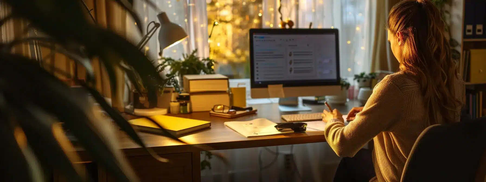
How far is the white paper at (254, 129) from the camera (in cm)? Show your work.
Opposite edges: (224, 122), (293, 132)
Physical size ≈ 29.1 cm
Size in the image = √((293 − 224)² + (132 − 122)²) = 70 px
Focal length ≈ 410 px
Depth = focal length × physical size ÷ size in the image = 410 × 29.1 ÷ 70 = 170.4 cm
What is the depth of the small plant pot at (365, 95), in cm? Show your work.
Opposite edges: (371, 88), (360, 105)
Physical size ≈ 11.6 cm
Size in the image = √((371 − 360)² + (105 − 88)²) = 20 px
Depth = focal length × physical size ÷ size in the image = 410 × 11.6 ÷ 20 = 237.8 cm
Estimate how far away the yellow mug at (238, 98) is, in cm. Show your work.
Opposite edges: (238, 87), (238, 106)
Physical size ≈ 10.8 cm
Size in the image = 106 − 87 = 19 px
Depth = focal length × physical size ÷ size in the image = 410 × 10.8 ÷ 19 = 233.1 cm
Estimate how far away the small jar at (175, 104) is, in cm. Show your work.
Opposite edges: (174, 92), (174, 114)
Physical size ≈ 11.4 cm
Size in the image = 114 − 92 = 22 px
Depth = focal length × physical size ÷ size in the image = 410 × 11.4 ÷ 22 = 212.5 cm
